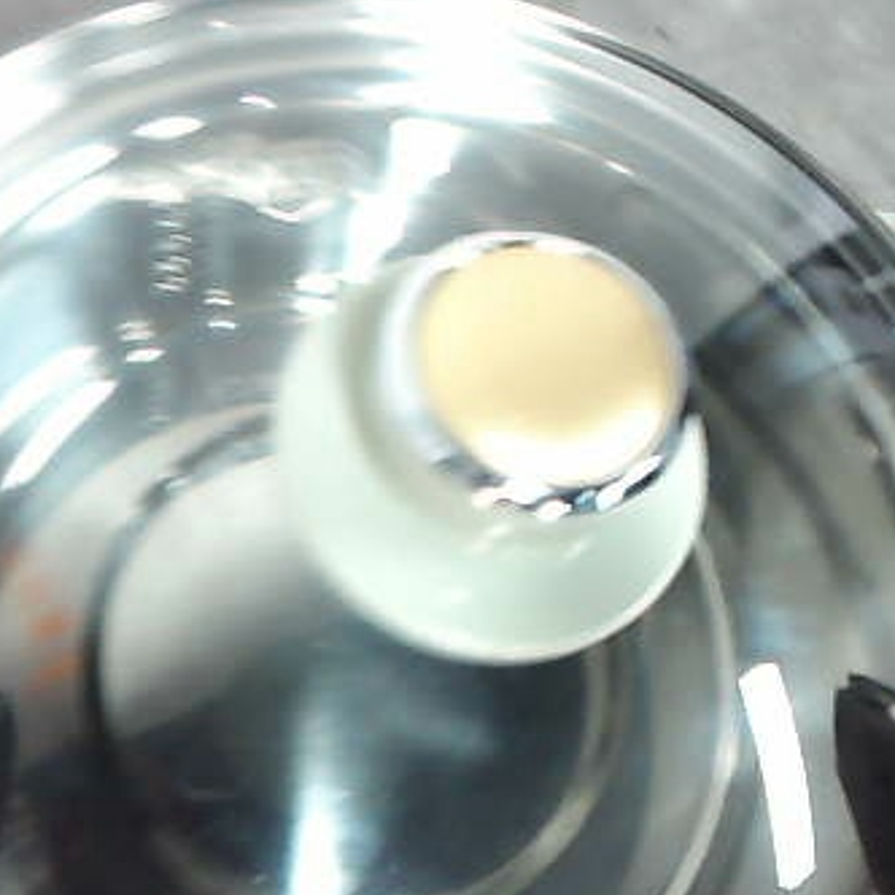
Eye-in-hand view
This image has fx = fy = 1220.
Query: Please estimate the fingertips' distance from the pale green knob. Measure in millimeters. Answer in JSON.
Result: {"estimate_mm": 58}
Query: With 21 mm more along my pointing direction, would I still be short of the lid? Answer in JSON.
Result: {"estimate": true}
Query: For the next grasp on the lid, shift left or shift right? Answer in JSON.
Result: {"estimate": "left"}
